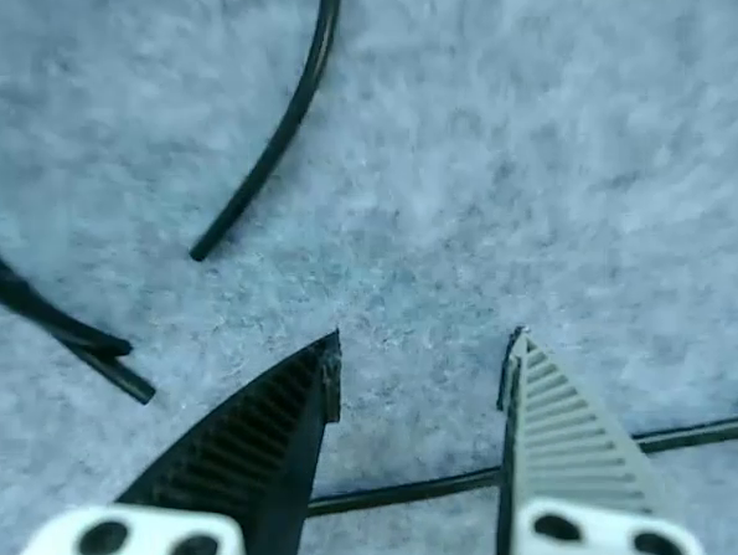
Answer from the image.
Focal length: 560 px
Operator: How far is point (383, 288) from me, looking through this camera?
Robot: About 11.9 cm from the camera.
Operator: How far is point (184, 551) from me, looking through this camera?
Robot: About 7.3 cm from the camera.
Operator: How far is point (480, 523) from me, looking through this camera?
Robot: About 14.7 cm from the camera.
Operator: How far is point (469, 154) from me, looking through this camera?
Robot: About 10.7 cm from the camera.
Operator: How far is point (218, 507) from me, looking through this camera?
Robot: About 8.1 cm from the camera.
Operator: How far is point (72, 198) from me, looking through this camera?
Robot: About 11.0 cm from the camera.
